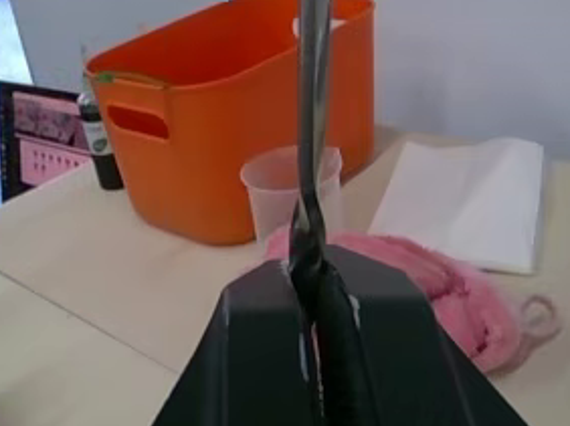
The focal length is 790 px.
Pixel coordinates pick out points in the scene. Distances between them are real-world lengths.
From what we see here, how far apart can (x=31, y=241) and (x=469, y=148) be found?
0.402 m

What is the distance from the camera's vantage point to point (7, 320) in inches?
23.33

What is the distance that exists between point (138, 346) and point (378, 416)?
0.499 m

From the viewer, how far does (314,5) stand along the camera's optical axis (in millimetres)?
87

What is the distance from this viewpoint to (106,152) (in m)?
0.747

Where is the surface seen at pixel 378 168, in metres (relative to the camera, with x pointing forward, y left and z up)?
(0.739, -0.085, 0.041)

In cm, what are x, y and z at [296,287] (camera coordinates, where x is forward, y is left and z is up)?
(9.1, -0.1, -0.8)

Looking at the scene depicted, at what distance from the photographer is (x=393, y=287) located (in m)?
0.080

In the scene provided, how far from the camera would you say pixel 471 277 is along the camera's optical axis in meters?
0.494

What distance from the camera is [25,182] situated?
1155mm

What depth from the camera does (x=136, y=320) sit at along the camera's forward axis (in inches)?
22.54

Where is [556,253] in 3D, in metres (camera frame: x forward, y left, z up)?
(0.585, -0.194, -0.029)

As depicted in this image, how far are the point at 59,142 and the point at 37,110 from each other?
0.204ft

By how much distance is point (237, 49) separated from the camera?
79.9cm

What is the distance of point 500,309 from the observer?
47.4 centimetres

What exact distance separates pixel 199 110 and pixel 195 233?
4.47 inches
